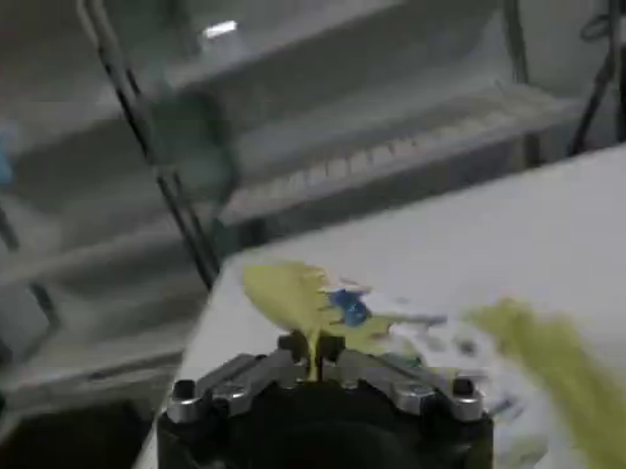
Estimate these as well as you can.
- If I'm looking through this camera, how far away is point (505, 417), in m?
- roughly 0.280 metres
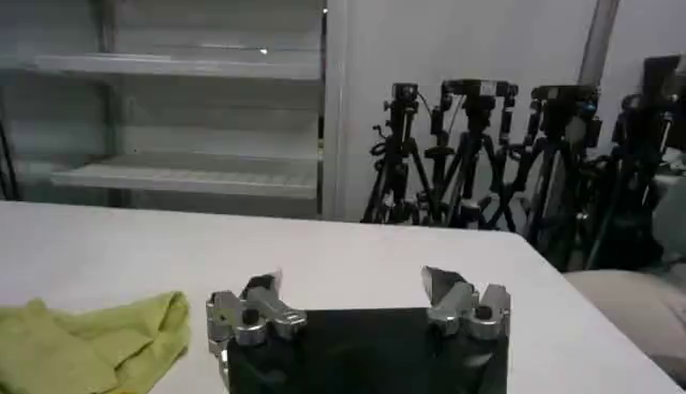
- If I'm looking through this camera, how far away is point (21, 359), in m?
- roughly 0.309 metres
